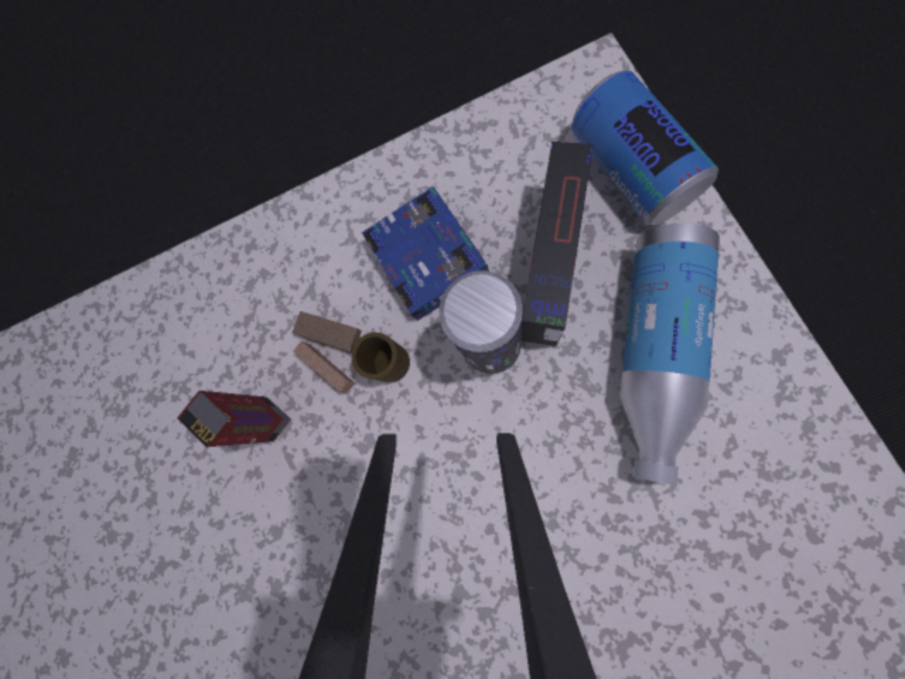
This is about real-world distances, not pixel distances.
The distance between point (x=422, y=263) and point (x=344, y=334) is 10.1 centimetres.
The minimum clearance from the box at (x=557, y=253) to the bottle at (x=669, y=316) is 5.1 centimetres.
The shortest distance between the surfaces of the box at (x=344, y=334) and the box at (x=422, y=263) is 5.2 centimetres.
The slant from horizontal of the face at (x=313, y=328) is 0 deg.
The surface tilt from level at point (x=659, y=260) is 37 deg.
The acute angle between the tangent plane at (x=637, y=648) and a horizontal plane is 0 deg.
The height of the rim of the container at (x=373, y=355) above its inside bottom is 4.6 centimetres.
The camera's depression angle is 76 deg.
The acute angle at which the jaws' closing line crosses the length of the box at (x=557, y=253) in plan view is 79 deg.
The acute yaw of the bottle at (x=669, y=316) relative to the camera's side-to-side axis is 80 deg.
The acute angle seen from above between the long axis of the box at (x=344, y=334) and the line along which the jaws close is 18 deg.
